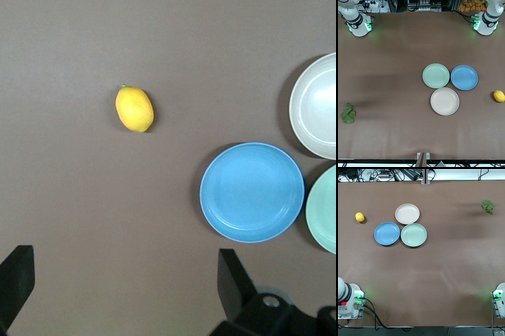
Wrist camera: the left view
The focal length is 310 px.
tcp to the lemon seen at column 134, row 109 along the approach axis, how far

about 38.3 centimeters

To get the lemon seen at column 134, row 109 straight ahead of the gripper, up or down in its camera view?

up

